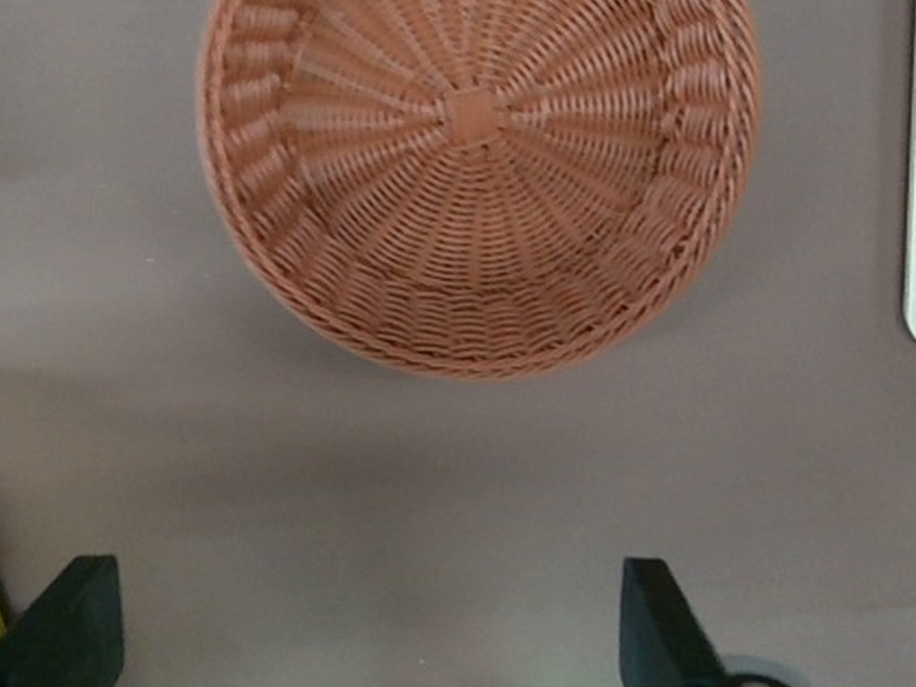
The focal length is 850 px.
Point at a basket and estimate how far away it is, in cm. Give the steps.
Position in the image: (475, 80)
Edges: (198, 95), (756, 95)
Size in the image = 756 - 198 = 558 px
Real size ~ 28.8 cm
Distance = focal length * real size / size in the image = 850 * 28.8 / 558 = 43.9 cm
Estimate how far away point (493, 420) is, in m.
0.567
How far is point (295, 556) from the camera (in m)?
0.608
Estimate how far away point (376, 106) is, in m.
0.487
